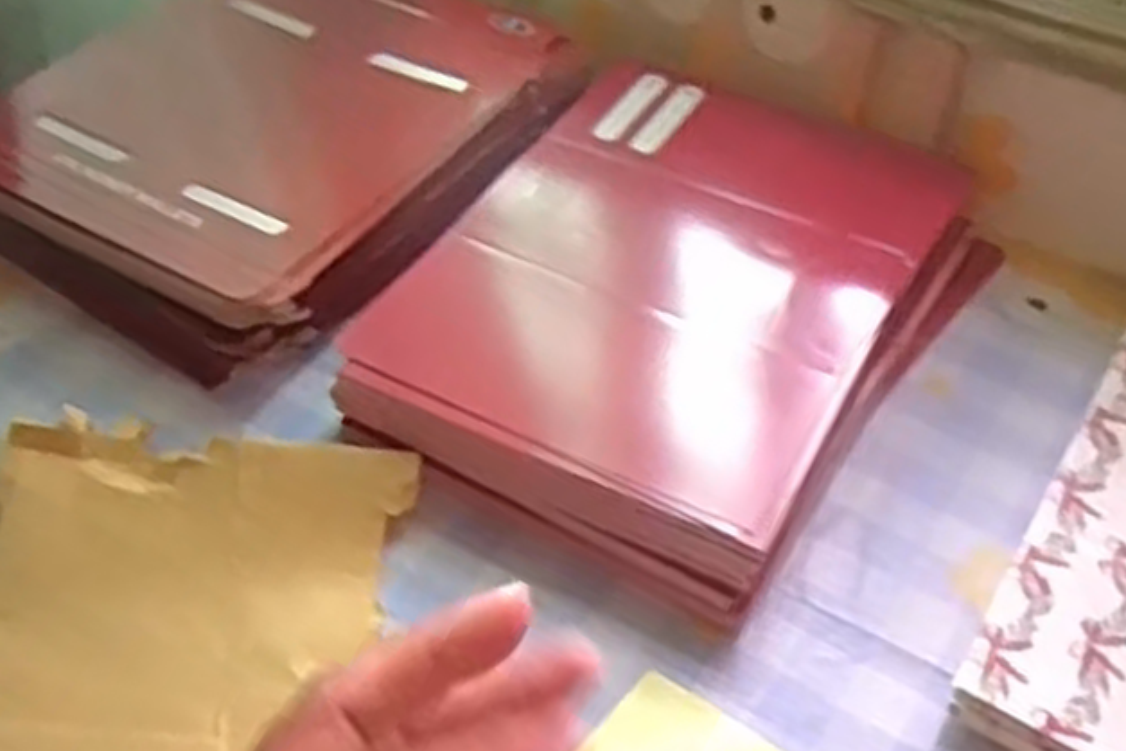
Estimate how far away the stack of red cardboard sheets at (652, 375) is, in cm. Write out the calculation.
Opposite edges: (351, 318), (788, 540)
Real span ~ 20.9 cm
Span in pixels = sqrt((788 - 351)**2 + (540 - 318)**2) = 490 px
Focal length ~ 1340 px
Depth = focal length * real span / span in pixels = 1340 * 20.9 / 490 = 57.2 cm
